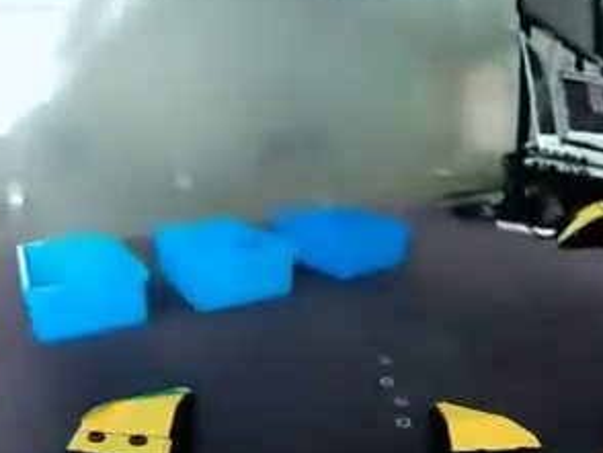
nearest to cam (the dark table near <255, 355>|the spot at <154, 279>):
The dark table near <255, 355>
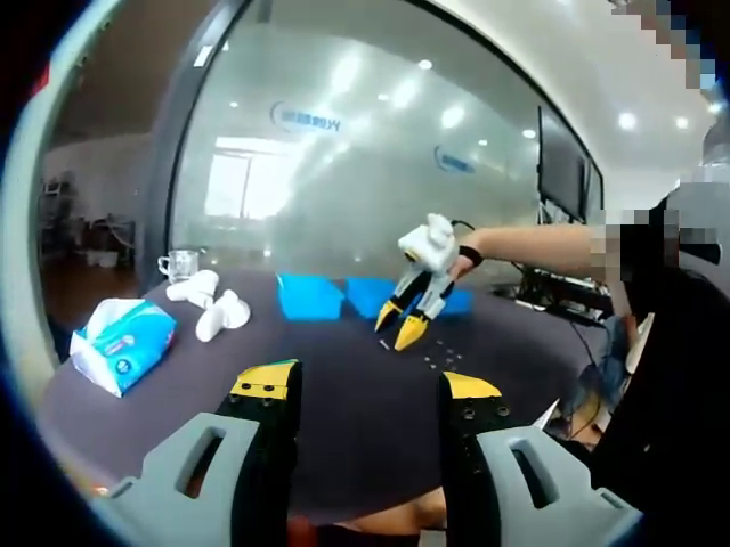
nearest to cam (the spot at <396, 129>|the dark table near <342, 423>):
The dark table near <342, 423>
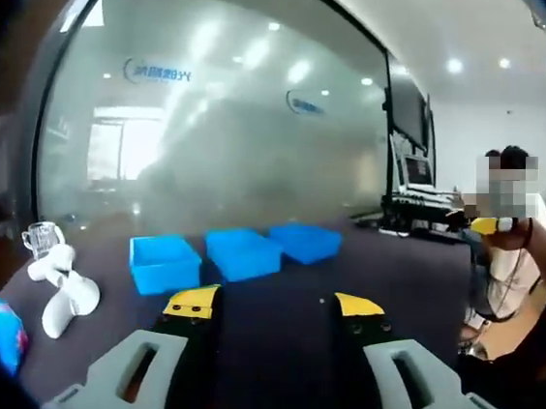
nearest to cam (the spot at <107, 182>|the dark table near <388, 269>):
The dark table near <388, 269>
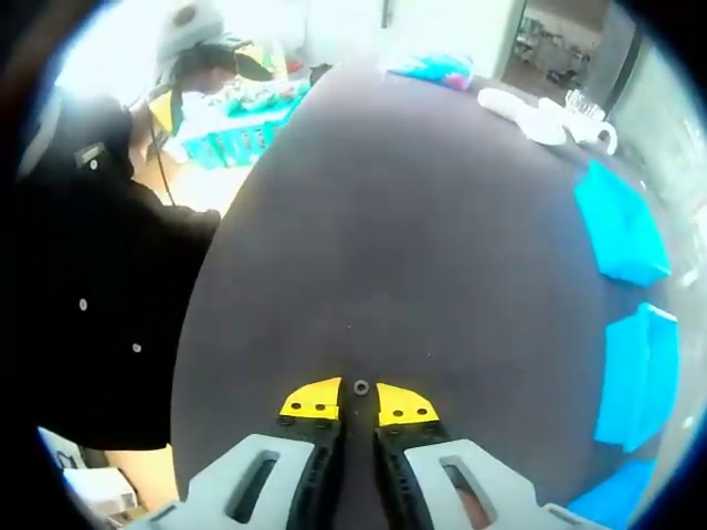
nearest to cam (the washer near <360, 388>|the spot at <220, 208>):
The washer near <360, 388>
